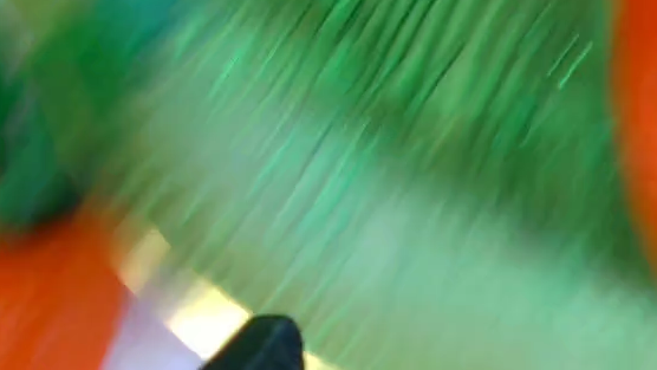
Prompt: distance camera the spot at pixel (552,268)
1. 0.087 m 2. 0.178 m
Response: 2.

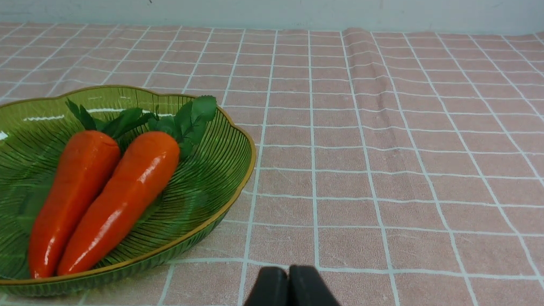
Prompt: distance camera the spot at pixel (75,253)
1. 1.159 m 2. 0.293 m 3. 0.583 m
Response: 2.

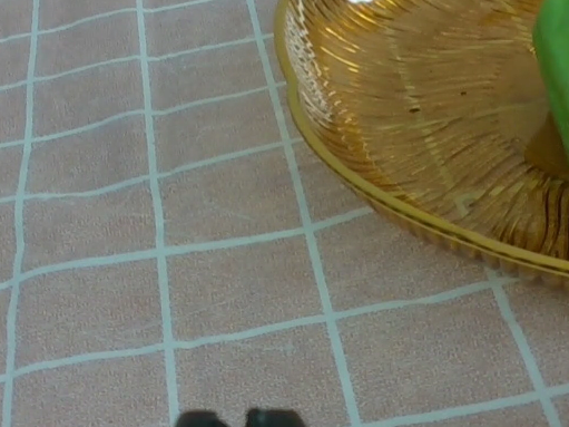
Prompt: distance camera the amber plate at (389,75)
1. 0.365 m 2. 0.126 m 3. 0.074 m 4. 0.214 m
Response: 1.

